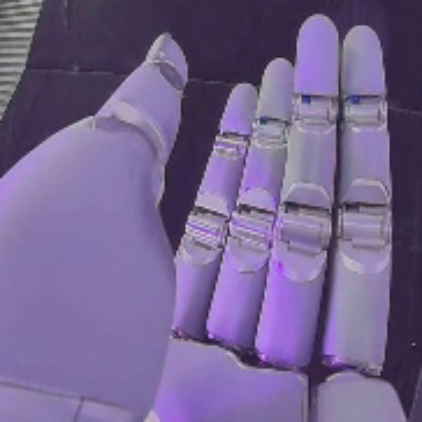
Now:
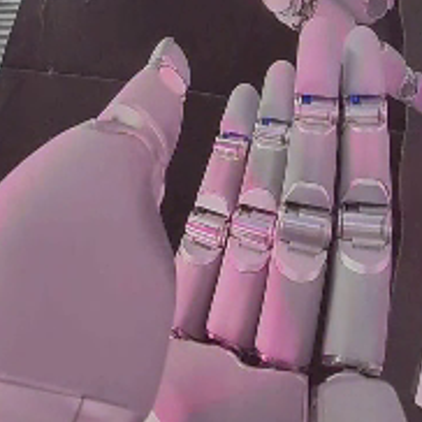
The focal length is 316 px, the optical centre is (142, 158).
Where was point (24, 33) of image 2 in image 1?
[47, 33]
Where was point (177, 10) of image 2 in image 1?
[198, 1]
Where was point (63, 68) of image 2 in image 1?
[90, 66]
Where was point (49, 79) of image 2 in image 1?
[76, 78]
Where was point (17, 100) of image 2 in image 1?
[44, 100]
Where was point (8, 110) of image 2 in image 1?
[35, 110]
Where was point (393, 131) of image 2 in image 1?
out of view
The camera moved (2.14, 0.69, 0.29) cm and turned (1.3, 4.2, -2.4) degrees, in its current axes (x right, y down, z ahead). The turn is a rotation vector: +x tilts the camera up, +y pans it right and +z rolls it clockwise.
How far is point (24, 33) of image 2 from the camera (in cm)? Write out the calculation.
Same point in image 1: (47, 33)
Lens distortion: too large to triangulate
Depth by eye ≈ 115.2 cm
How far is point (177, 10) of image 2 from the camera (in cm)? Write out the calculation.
Same point in image 1: (198, 1)
Lens distortion: too large to triangulate
Depth by eye ≈ 88.1 cm
